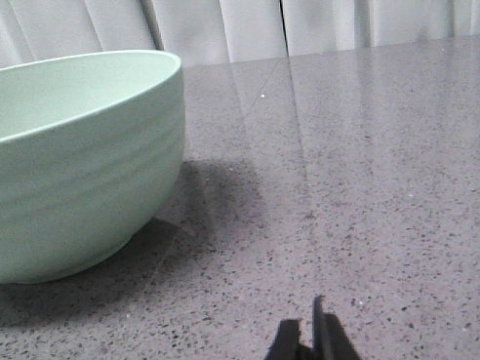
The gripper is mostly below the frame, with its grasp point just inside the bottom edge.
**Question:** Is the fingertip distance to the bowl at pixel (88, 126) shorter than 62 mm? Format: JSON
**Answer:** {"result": false}

